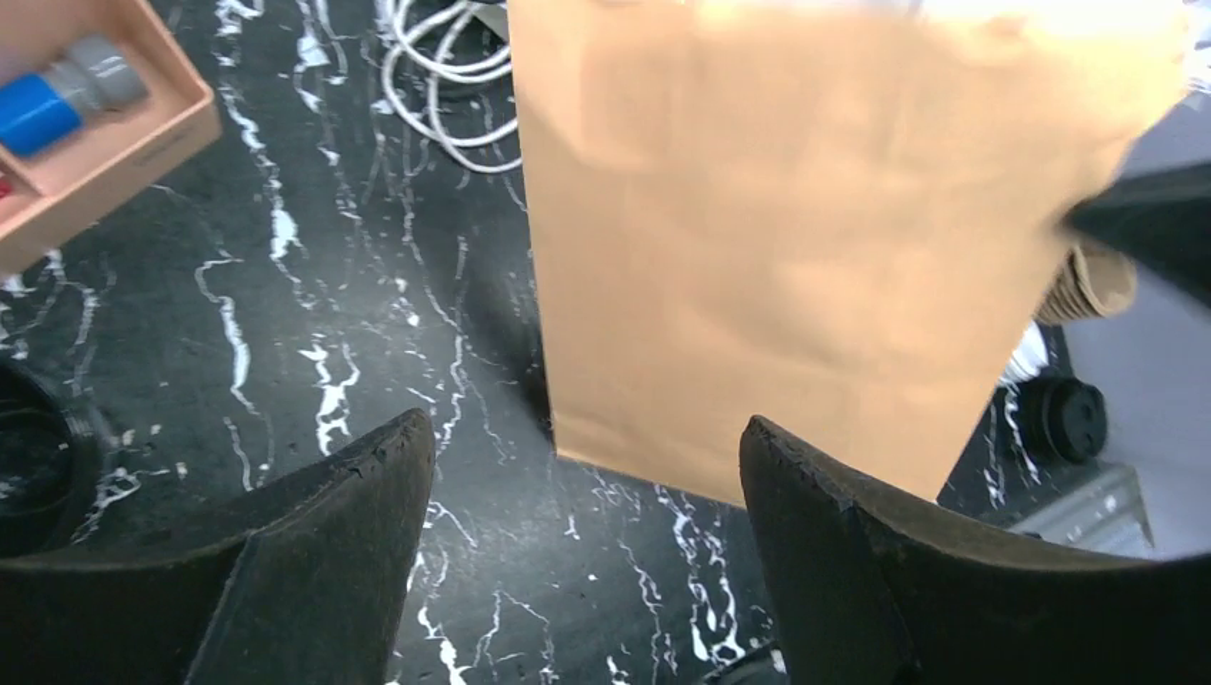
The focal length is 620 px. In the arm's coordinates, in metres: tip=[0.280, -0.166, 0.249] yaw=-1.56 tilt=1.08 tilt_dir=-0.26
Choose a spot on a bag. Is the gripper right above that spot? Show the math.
Bag: pixel (813, 164)
Where the gripper would land: (407, 428)
Offset right in the picture ≈ 0.085 m
Offset up in the picture ≈ 0.084 m
Picture right, in the arm's axes = (cos(yaw), sin(yaw)) = (cos(-1.56), sin(-1.56)) = (0.011, -1.000)
Picture up, in the arm's axes = (-sin(yaw), cos(yaw)) = (1.000, 0.011)
Move = offset right × picture right + offset up × picture up = 0.085 × (0.011, -1.000) + 0.084 × (1.000, 0.011) = (0.085, -0.084) m
New position = tip + move = (0.280, -0.166) + (0.085, -0.084) = (0.365, -0.250) m
Distance to move = √(0.085² + (-0.084)²) = 0.120 m
Lined up (within 0.02 m)? 0.120 ≥ 0.02, so no
